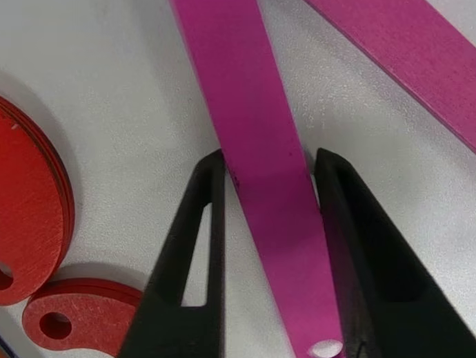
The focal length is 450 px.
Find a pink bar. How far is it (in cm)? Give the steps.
Position in the image: (213, 1)
Edges: (226, 164), (298, 139)
Apparent size = √((298 − 226)² + (164 − 139)²) = 76 px
Physical size ≈ 1.9 cm
Distance = focal length × physical size ÷ apparent size = 450 × 1.9 ÷ 76 = 11.2 cm
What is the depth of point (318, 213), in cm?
11.7
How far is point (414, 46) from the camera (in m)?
0.110
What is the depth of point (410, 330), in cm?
7.0
